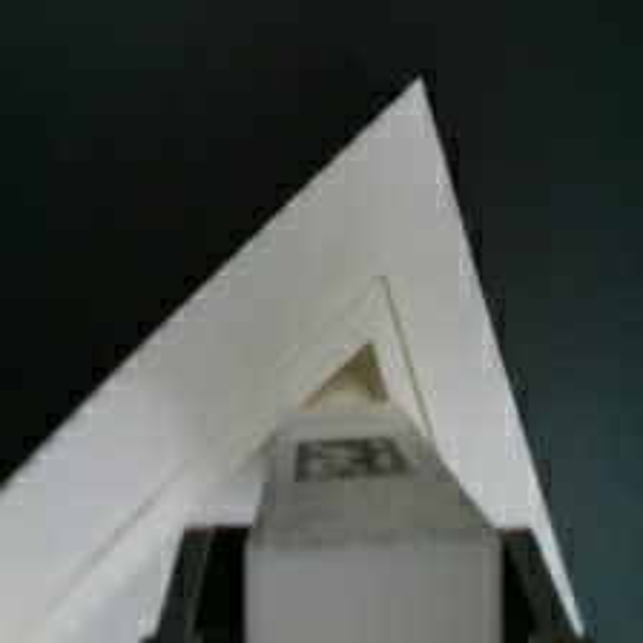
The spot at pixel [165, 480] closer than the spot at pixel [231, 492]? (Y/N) Y
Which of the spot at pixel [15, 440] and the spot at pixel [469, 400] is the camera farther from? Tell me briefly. It's the spot at pixel [15, 440].
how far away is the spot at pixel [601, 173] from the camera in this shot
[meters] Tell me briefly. 0.140 meters, roughly.
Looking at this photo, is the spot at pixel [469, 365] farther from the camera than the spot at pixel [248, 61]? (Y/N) N
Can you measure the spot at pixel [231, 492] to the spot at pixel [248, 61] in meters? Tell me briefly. Approximately 0.076 meters.
